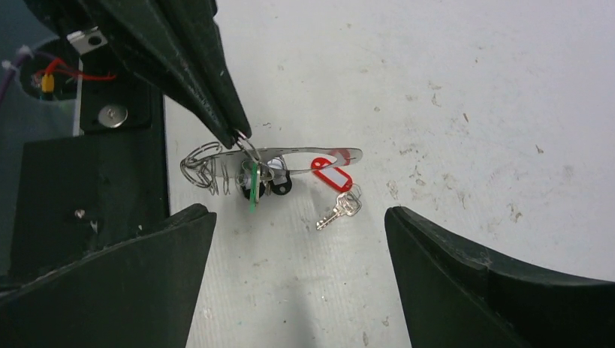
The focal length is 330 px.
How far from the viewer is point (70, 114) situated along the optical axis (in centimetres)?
34.7

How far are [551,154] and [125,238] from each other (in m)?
0.472

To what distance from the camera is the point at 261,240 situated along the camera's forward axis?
1.021ft

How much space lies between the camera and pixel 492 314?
66 millimetres

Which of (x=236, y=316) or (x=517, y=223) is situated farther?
(x=517, y=223)

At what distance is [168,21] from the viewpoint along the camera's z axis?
0.429ft

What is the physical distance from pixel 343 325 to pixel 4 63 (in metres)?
0.462

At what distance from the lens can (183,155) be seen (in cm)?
34.0

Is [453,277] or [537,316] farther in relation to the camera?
[453,277]

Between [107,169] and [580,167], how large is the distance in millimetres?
524

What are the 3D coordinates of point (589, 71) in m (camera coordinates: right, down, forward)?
(0.385, -0.140, 0.444)

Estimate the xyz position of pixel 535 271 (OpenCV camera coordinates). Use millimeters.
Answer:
(53, 23, 75)

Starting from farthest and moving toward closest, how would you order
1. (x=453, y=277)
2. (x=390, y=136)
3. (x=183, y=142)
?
(x=390, y=136) → (x=183, y=142) → (x=453, y=277)

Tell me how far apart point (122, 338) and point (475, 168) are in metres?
0.374

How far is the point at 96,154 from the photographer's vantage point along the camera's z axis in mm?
330

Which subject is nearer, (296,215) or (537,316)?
(537,316)

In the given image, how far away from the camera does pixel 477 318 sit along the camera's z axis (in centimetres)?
7.1

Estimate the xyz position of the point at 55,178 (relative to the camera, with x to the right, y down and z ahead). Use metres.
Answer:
(-0.248, 0.005, 0.315)

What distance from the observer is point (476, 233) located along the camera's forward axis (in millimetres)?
334

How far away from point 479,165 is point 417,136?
7.5 cm

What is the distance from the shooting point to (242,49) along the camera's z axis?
0.405m

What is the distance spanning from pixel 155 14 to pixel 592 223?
1.464 ft

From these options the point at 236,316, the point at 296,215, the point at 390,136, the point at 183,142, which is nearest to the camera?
the point at 236,316
